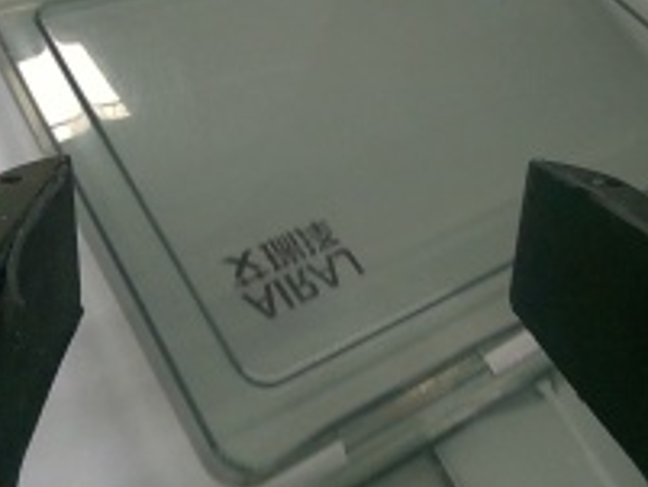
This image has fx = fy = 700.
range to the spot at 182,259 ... 15 cm.
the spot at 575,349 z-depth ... 9 cm.
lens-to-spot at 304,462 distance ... 15 cm.
